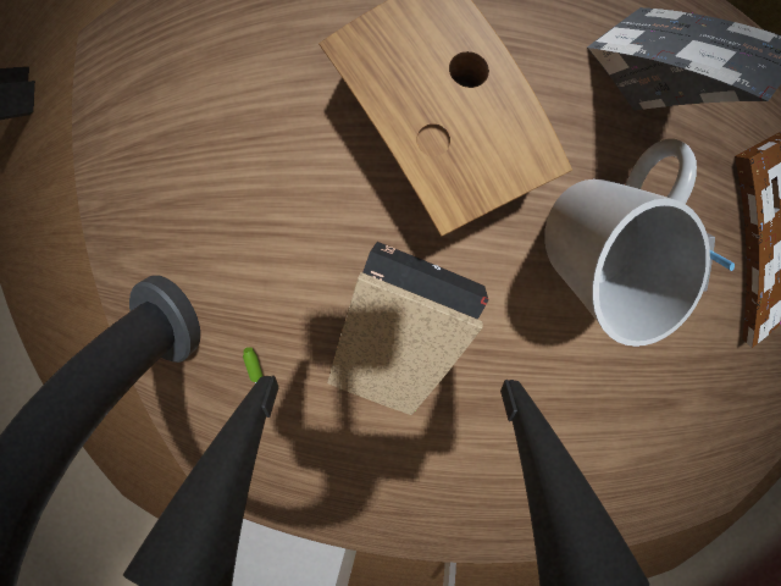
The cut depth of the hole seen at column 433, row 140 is 0.3 cm.
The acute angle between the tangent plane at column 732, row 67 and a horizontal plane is 66 deg.
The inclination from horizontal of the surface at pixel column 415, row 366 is 15 deg.
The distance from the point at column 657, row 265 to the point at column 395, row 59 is 18.5 cm.
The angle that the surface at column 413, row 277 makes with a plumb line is 89 deg.
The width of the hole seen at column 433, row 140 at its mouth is 1.5 cm.
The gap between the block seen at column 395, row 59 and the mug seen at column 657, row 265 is 2.2 cm.
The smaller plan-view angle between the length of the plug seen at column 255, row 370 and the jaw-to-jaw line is 87 deg.
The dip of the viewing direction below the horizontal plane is 64 deg.
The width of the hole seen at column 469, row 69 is 1.8 cm.
